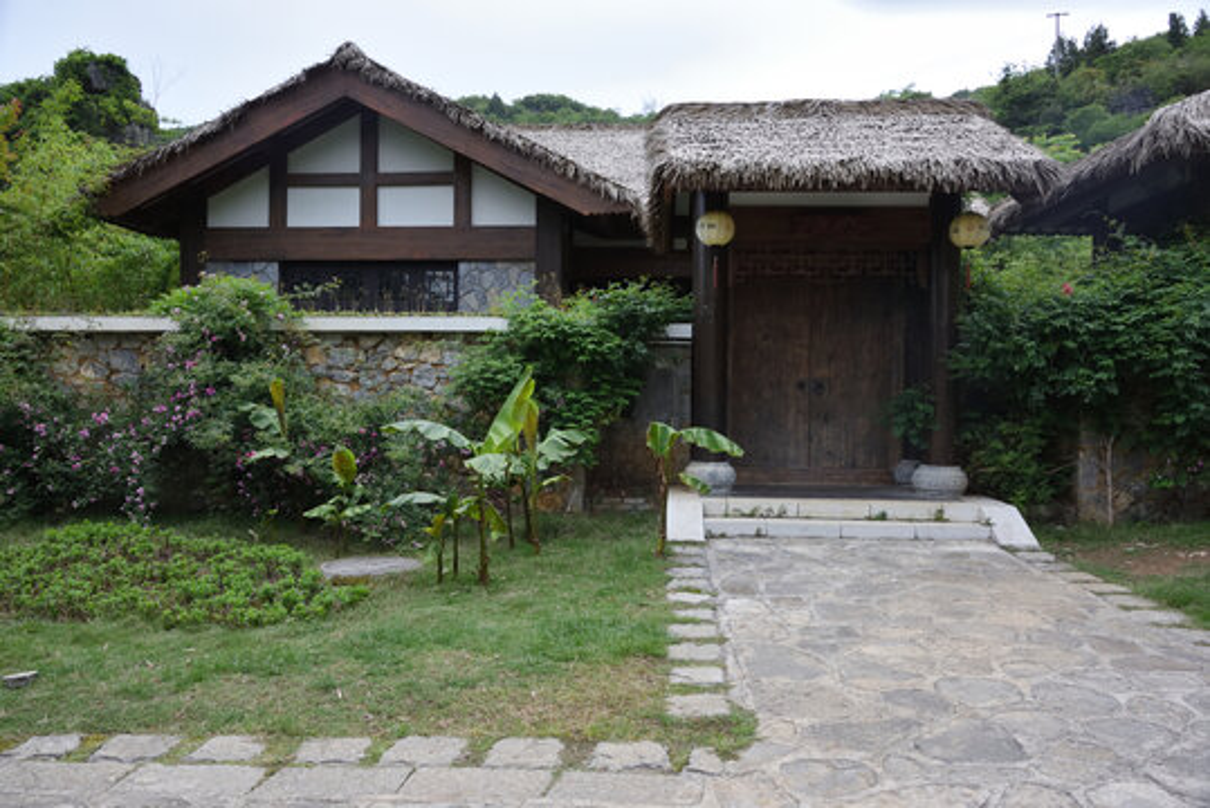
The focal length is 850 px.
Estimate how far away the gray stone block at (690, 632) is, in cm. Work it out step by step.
Edges: (668, 631), (718, 632)
Physical size: about 27.0 cm
Size in the image = sqrt((718 - 668)^2 + (632 - 631)^2) = 50 px
Distance = focal length * physical size / size in the image = 850 * 27.0 / 50 = 459.0 cm
